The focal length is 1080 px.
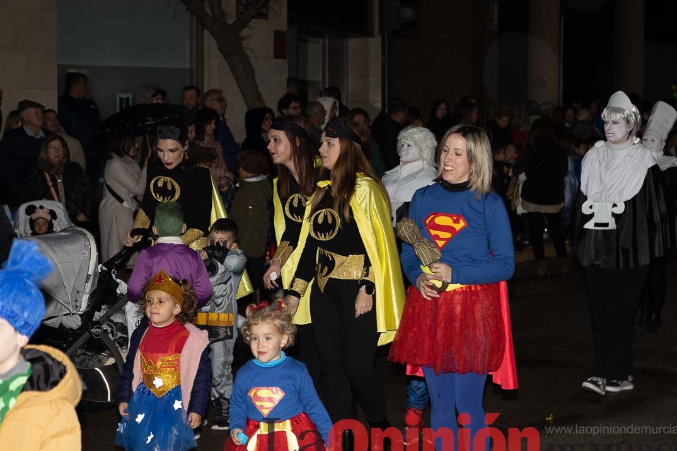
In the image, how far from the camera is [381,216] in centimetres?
637

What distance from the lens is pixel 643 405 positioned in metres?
7.88

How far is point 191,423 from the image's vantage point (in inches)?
222

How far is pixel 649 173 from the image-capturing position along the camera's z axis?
8.01 meters

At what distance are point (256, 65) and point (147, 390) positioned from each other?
11.3 meters

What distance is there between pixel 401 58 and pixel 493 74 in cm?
270

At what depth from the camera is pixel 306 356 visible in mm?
6659

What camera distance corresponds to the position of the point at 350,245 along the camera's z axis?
629 cm

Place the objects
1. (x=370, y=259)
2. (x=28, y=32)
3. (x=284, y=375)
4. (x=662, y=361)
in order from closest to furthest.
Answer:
(x=284, y=375) < (x=370, y=259) < (x=662, y=361) < (x=28, y=32)

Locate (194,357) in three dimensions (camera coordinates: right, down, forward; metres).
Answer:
(-0.78, 0.71, 5.84)

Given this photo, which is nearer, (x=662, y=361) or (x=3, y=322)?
(x=3, y=322)

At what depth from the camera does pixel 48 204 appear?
9.55 meters

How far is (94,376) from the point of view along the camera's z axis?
7.51m

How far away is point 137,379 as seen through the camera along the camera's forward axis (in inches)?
230

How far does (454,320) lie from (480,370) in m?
0.29

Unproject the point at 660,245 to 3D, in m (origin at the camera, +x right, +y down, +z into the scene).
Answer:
(2.39, 0.15, 8.05)

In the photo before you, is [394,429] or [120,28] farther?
[120,28]

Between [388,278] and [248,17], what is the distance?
8.50 metres

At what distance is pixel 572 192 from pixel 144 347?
1061 centimetres

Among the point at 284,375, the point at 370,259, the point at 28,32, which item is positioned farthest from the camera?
the point at 28,32

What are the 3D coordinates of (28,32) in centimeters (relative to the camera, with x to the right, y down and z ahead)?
(-393, -244, 1367)

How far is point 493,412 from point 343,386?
180 cm

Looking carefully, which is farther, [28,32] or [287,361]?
[28,32]
